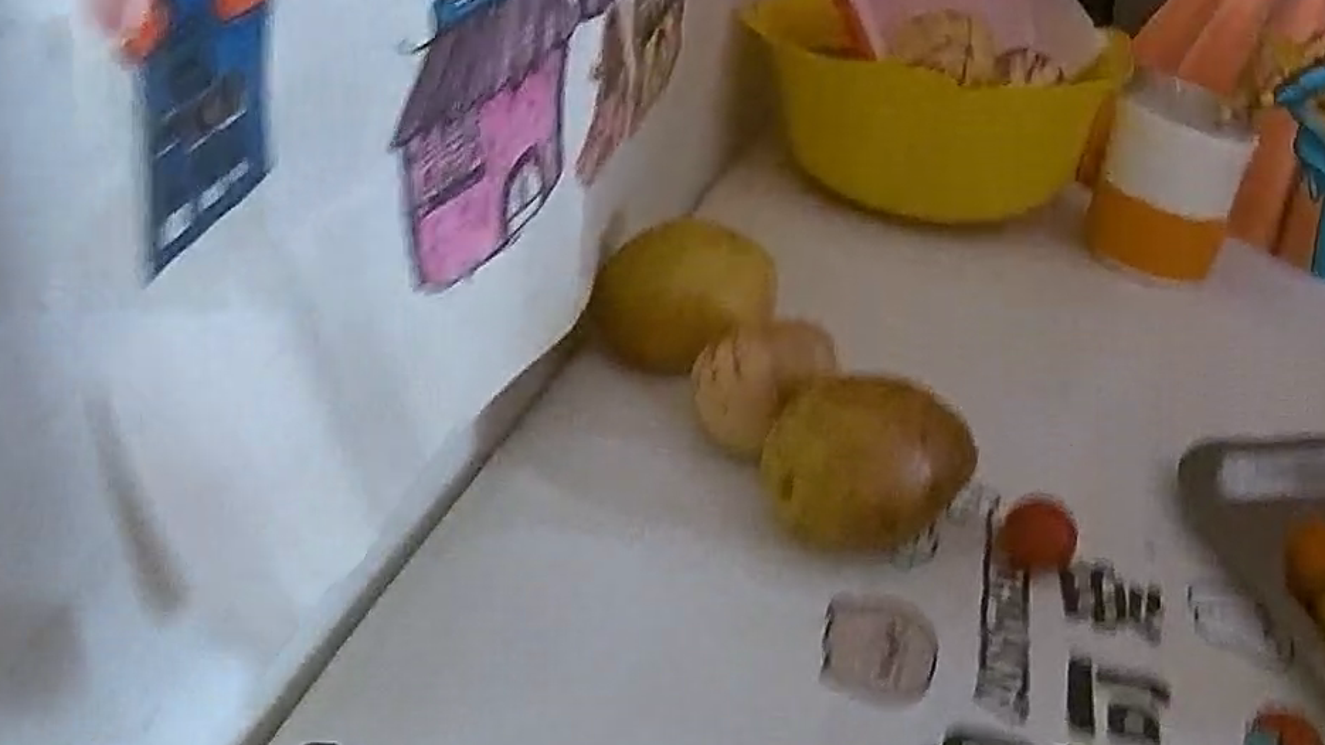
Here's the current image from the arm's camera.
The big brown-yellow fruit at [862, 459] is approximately 2.1 in in width.
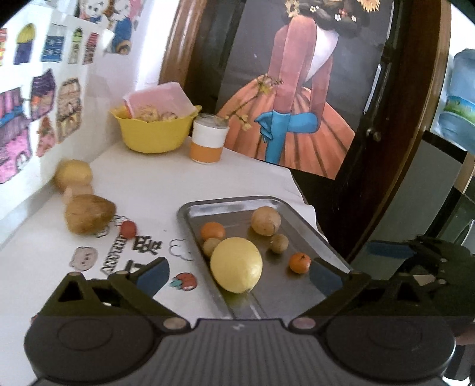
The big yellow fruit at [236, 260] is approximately 2.2 in in width.
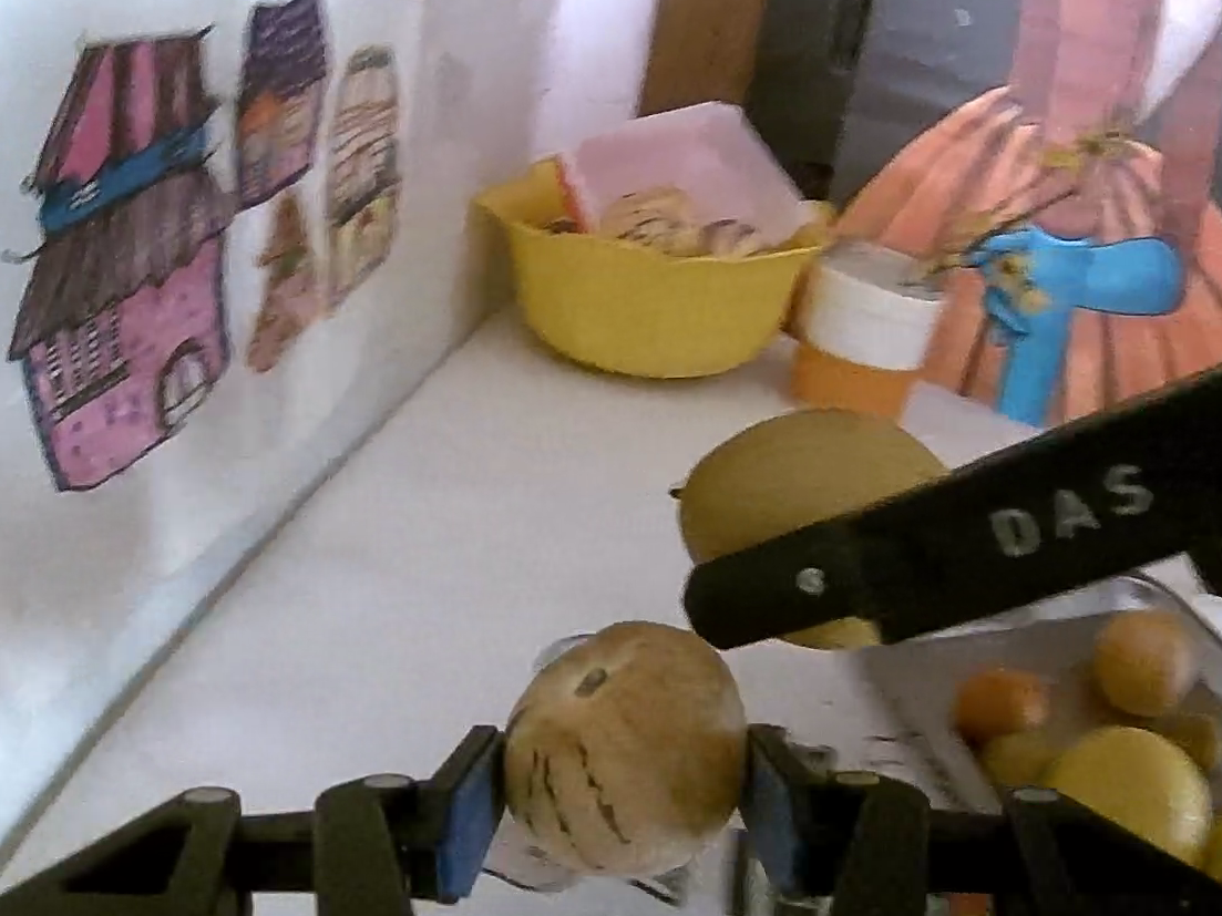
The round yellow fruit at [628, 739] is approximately 1.6 in in width.
